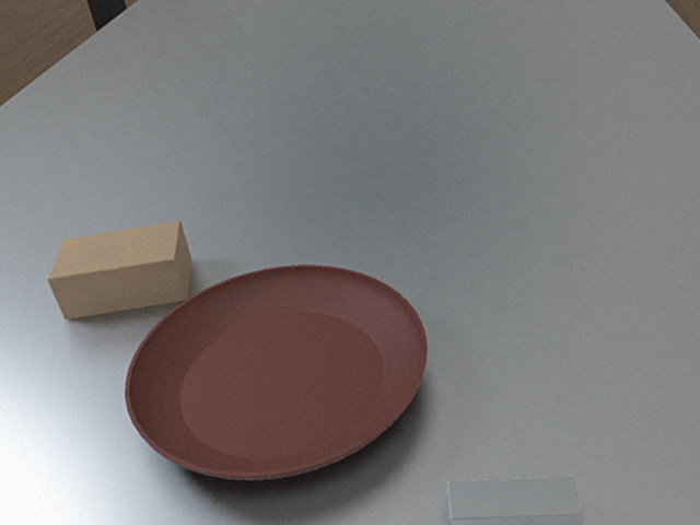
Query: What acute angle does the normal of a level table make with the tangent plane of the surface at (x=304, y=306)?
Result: 66°
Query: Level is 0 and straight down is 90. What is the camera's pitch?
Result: 35°
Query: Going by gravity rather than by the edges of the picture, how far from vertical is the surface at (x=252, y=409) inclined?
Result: 90°
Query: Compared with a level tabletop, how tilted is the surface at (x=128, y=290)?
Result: 90°
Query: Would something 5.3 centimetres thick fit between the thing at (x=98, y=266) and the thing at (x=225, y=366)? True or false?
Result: false
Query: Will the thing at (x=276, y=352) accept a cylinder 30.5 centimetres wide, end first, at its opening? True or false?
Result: false
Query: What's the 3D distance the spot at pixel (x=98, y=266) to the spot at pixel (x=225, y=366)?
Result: 12.8 centimetres
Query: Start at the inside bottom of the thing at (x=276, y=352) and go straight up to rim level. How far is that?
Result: 2.1 centimetres
